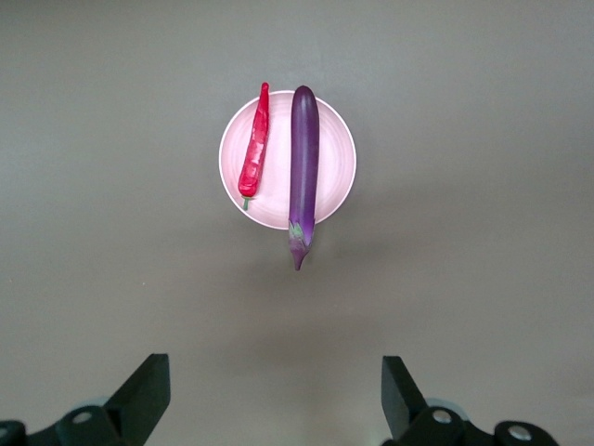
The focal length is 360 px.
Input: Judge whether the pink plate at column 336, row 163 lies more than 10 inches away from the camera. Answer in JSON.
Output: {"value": true}
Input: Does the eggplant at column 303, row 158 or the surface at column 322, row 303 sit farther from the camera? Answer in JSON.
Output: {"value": "surface at column 322, row 303"}
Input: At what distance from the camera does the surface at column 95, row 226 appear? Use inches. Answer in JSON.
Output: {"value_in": 22.3}
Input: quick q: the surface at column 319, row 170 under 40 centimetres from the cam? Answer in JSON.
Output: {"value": false}
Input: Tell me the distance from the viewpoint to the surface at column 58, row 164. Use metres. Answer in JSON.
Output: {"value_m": 0.544}
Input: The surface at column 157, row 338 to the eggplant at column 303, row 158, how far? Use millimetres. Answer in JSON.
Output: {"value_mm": 398}
